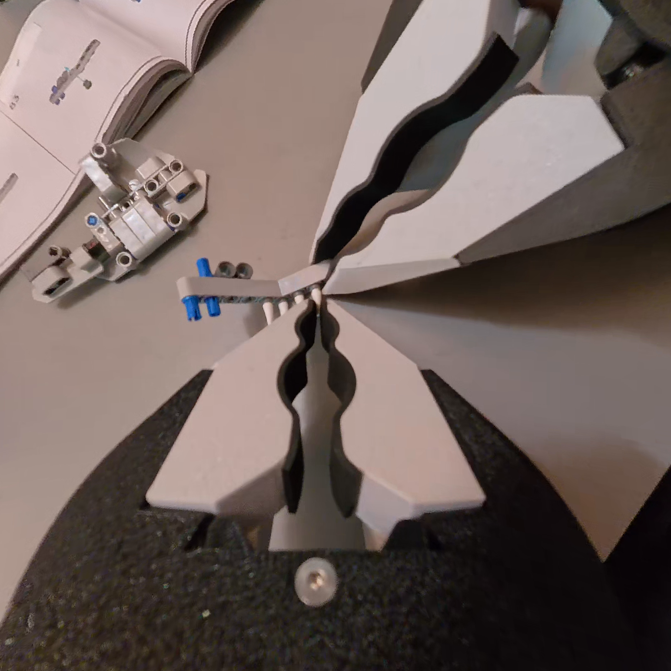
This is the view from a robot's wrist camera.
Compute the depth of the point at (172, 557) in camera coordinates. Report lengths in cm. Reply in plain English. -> From the lens, the point at (172, 557) is about 5.4 cm away.
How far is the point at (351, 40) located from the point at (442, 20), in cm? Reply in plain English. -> Taking depth into account, the point at (351, 40) and the point at (442, 20) are 12.6 cm apart.
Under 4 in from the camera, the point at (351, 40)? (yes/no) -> no
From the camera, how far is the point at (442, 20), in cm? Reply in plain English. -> Looking through the camera, the point at (442, 20) is about 9.3 cm away.
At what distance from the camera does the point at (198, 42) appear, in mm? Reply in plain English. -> In camera coordinates, the point at (198, 42) has a depth of 198 mm.
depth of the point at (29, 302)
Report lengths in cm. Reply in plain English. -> The distance between the lens and the point at (29, 302) is 18.4 cm.
